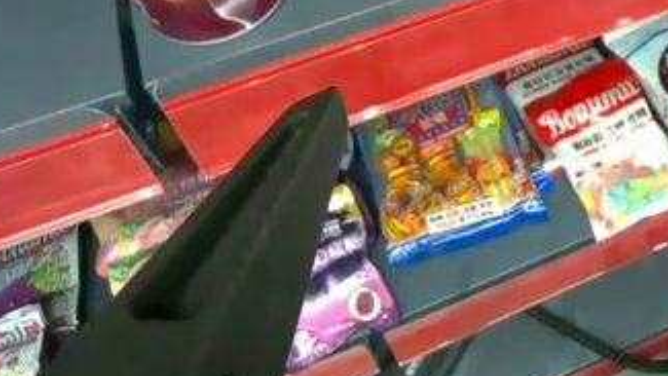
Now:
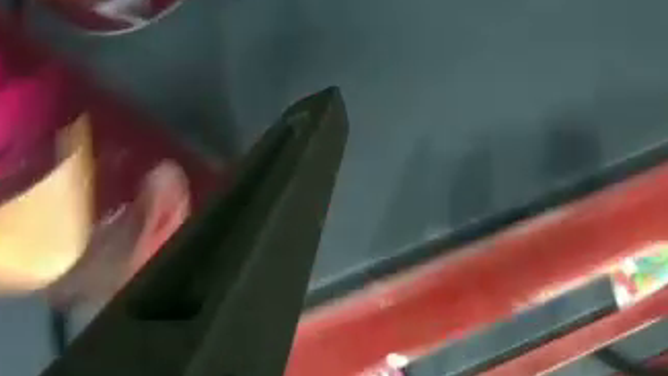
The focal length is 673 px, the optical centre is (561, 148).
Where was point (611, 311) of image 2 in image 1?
[587, 245]
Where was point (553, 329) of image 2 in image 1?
[534, 259]
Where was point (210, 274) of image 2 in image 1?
on the gripper
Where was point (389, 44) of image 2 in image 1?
out of view
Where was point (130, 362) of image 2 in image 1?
on the gripper
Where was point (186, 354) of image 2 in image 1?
on the gripper
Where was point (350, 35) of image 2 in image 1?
out of view
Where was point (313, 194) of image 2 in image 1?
on the gripper
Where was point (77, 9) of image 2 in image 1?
out of view
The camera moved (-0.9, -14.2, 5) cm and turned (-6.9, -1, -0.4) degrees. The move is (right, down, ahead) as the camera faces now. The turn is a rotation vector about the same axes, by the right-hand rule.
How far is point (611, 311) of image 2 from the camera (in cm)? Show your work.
Same point in image 1: (587, 245)
Lens distortion: small
Without the rotation = (587, 245) rotated by (6.9, 1, 0.4) degrees = (598, 164)
Disparity in y = 164 - 311 = -147 px
Pixels from centre = 164 - 148 = 16 px
Depth = (focal length * move down - pixels from centre * move ahead) / disparity = (673 * (-14.2) - 16 * 5) / (-147) = (-9556.6 - 80) / (-147) = -9636.6 / (-147) = 65.6 cm
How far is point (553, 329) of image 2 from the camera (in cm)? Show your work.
Same point in image 1: (534, 259)
Lens distortion: small
Without the rotation = (534, 259) rotated by (6.9, 1, 0.4) degrees = (546, 177)
Disparity in y = 177 - 329 = -152 px
Pixels from centre = 177 - 148 = 29 px
Depth = (focal length * move down - pixels from centre * move ahead) / disparity = (673 * (-14.2) - 29 * 5) / (-152) = (-9556.6 - 145) / (-152) = -9701.6 / (-152) = 63.8 cm
